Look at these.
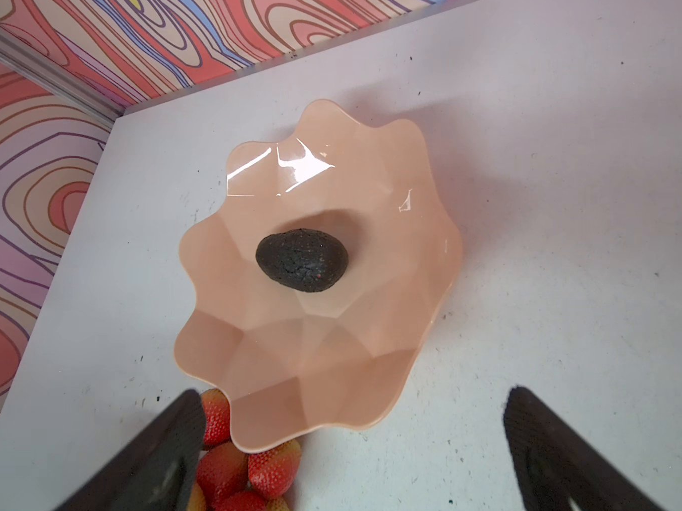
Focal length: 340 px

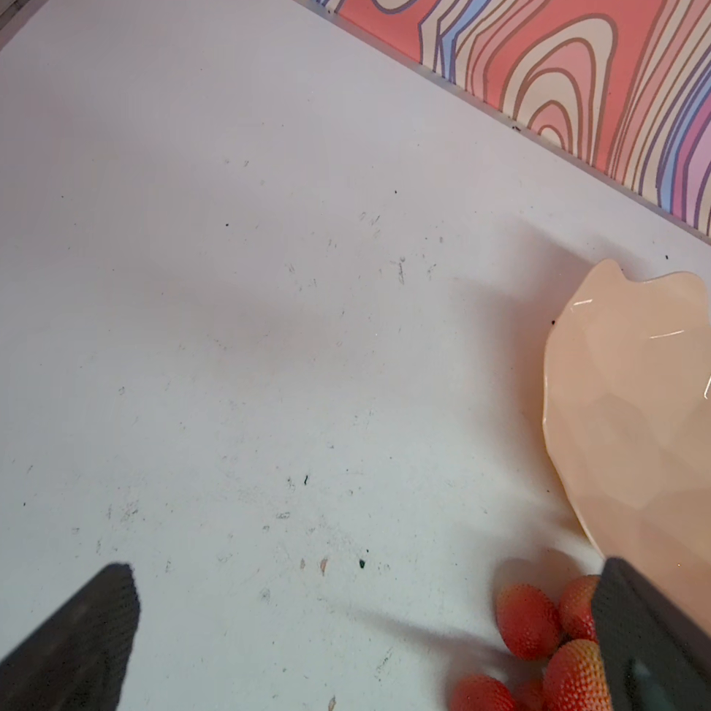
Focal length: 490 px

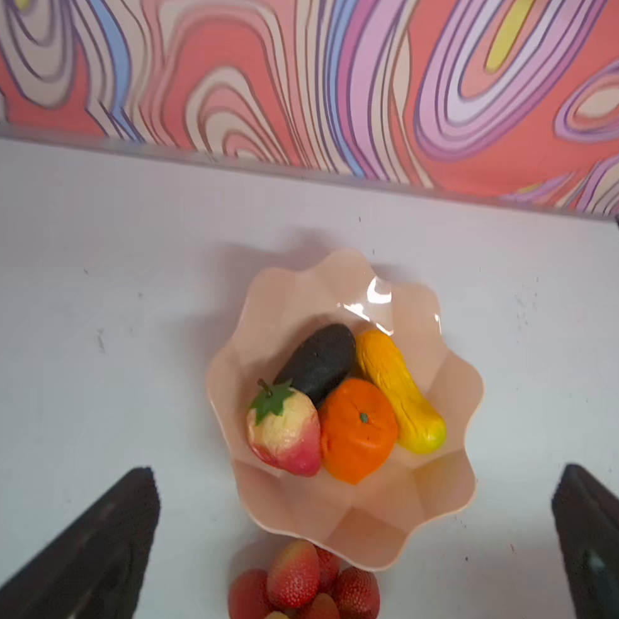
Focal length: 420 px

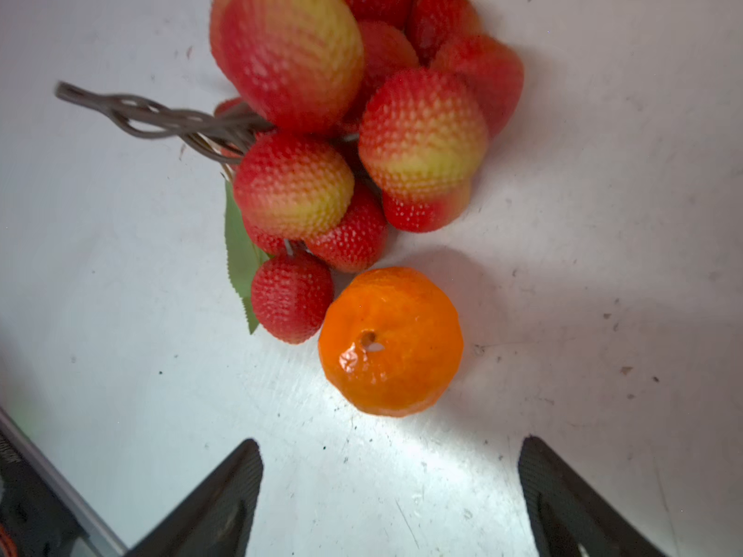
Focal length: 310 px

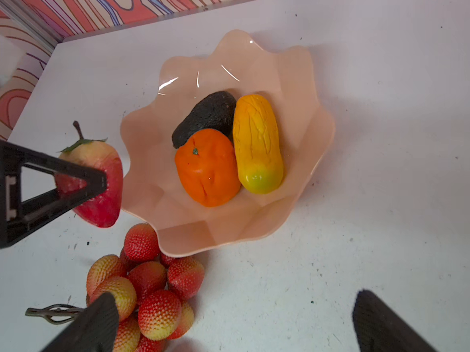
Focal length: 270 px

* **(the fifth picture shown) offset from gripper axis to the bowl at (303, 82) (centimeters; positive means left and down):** [-7.9, -2.0]
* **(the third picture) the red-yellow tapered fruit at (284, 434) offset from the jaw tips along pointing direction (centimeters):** 16.5
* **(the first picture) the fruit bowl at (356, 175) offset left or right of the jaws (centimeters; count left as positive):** -0.6
